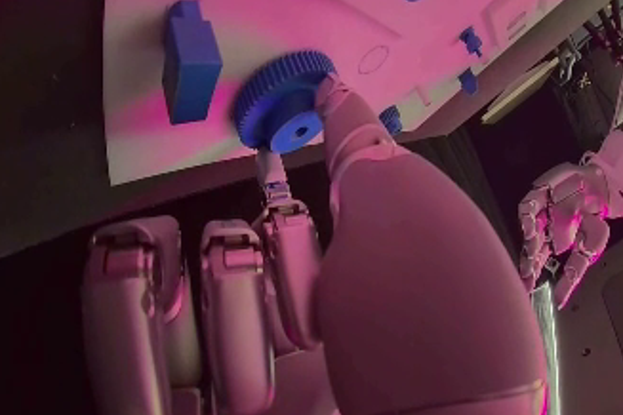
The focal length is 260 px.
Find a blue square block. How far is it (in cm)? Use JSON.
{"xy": [189, 58], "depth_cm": 5.8}
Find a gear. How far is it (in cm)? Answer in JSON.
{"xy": [286, 99], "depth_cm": 12.0}
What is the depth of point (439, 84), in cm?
27.6
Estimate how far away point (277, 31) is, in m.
0.10
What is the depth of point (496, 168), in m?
2.16
